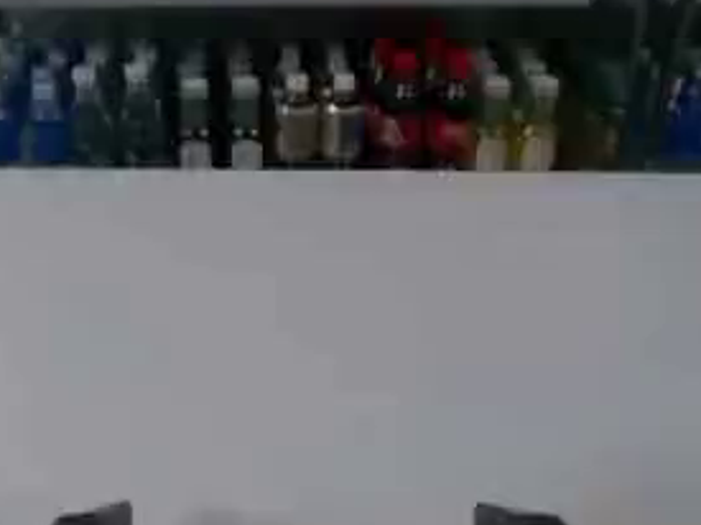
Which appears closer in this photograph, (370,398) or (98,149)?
(370,398)

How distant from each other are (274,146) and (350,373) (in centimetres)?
96.4

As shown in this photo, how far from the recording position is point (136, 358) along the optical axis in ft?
1.04

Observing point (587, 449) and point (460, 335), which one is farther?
point (460, 335)

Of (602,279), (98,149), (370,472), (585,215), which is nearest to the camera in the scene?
(370,472)

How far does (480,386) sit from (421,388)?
0.02m

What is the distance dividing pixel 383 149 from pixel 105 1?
43.8 centimetres

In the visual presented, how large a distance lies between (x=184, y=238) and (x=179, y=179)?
0.06m

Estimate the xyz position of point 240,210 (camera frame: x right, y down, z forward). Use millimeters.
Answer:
(-56, -26, 421)

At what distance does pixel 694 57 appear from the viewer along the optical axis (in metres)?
1.38

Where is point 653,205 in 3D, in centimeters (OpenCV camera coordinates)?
(15.3, -2.8, 45.3)

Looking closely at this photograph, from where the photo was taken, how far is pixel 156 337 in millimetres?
328

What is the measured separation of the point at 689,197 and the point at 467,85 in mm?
791

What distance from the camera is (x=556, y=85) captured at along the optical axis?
4.085 feet

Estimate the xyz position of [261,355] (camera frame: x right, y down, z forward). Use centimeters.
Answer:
(-3.5, 3.6, 32.1)

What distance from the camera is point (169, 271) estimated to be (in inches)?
14.55

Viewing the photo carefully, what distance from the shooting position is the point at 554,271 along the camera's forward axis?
1.279ft

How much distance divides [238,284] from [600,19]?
3.185 feet

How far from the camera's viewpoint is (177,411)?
11.44 inches

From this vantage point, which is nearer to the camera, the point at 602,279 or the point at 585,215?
the point at 602,279

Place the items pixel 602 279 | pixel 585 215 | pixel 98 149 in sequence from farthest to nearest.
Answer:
pixel 98 149, pixel 585 215, pixel 602 279

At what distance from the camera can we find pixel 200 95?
3.866 ft

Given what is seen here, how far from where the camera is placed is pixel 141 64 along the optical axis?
3.861ft
